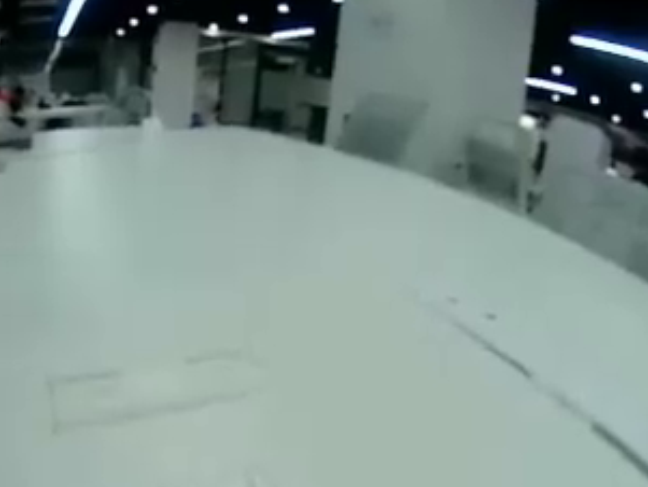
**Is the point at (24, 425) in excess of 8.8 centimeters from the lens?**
Yes

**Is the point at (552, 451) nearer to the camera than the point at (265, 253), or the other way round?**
The point at (552, 451)

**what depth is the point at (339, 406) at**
19.3 centimeters

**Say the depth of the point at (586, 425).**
20.9 centimeters

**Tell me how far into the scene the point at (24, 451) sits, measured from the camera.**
13.0 centimeters

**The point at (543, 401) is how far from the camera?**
22.4 centimeters

